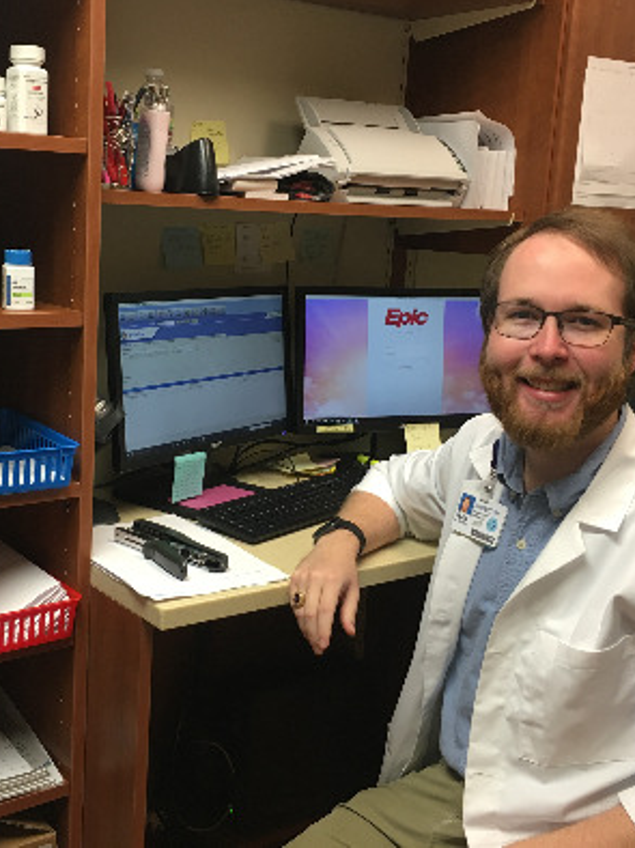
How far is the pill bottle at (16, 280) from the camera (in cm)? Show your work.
Opposite edges: (18, 248), (18, 311)
True size ≈ 9.9 cm
Apparent size = 311 - 248 = 63 px
Focal length ≈ 950 px
Distance from the camera = focal length * true size / apparent size = 950 * 9.9 / 63 = 149.3 cm
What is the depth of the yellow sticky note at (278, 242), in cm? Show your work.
Opposite edges: (279, 220), (279, 264)
True size ≈ 10.5 cm
Apparent size = 264 - 220 = 44 px
Distance from the camera = focal length * true size / apparent size = 950 * 10.5 / 44 = 226.7 cm
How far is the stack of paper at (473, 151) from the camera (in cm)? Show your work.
Opposite edges: (453, 113), (505, 211)
True size ≈ 25.7 cm
Apparent size = sqrt((505 - 453)^2 + (211 - 113)^2) = 111 px
Distance from the camera = focal length * true size / apparent size = 950 * 25.7 / 111 = 220.0 cm
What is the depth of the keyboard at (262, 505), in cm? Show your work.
Opposite edges: (177, 513), (365, 467)
True size ≈ 37.8 cm
Apparent size = sqrt((365 - 177)^2 + (513 - 467)^2) = 194 px
Distance from the camera = focal length * true size / apparent size = 950 * 37.8 / 194 = 185.1 cm
